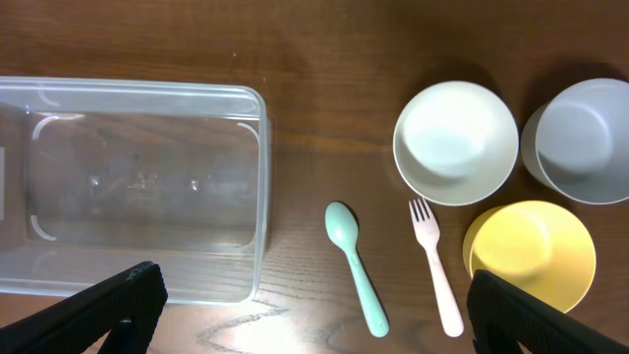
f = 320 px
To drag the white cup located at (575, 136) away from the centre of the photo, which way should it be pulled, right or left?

Right.

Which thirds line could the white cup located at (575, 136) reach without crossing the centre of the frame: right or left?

Right.

